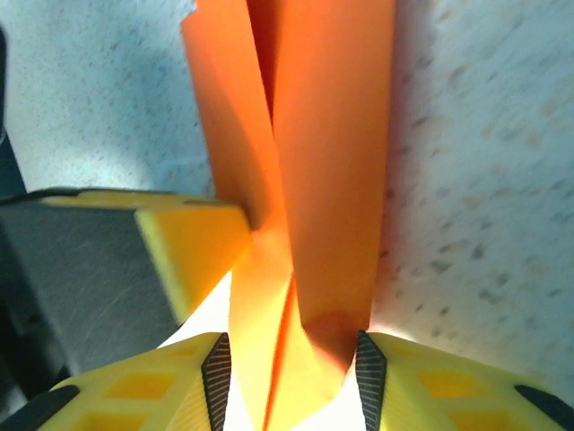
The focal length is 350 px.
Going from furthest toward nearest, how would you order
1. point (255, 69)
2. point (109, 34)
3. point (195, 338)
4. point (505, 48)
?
point (109, 34), point (255, 69), point (195, 338), point (505, 48)

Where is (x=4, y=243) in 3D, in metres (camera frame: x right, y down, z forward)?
(-0.076, 0.007, 0.092)

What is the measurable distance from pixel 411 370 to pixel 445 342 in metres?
0.03

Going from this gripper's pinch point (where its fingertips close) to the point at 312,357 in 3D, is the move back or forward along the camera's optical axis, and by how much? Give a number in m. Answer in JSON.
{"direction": "forward", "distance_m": 0.031}

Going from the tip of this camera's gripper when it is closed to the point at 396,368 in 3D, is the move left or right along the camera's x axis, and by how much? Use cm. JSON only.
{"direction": "right", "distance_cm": 2.0}

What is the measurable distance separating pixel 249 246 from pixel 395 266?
0.176 feet

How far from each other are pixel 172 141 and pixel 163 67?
0.03 metres

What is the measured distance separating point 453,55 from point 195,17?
0.09m

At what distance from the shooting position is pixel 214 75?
12.2cm

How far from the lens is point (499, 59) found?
64 millimetres

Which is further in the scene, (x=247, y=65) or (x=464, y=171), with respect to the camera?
(x=247, y=65)

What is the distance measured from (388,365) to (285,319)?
0.207 ft

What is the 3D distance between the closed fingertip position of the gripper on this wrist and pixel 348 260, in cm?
2.8

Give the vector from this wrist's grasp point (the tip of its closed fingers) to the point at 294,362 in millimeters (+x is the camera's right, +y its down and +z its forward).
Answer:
(1, 19, 39)

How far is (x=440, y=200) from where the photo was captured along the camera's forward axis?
8.0 centimetres

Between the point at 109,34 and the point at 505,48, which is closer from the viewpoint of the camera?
the point at 505,48

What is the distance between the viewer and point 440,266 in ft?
0.28

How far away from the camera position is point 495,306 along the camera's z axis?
7.7cm

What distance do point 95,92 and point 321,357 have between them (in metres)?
0.20

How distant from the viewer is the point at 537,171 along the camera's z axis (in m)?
0.07

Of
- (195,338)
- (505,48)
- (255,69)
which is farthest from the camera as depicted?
(255,69)

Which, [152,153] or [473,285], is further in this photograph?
[152,153]

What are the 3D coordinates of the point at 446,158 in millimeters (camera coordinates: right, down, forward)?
(34, -13, 76)

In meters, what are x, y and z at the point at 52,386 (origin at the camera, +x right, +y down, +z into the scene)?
(-0.074, 0.053, 0.109)

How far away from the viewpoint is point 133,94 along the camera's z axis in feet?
0.58

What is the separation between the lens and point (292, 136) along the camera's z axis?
0.09m

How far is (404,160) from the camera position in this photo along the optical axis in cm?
8.3
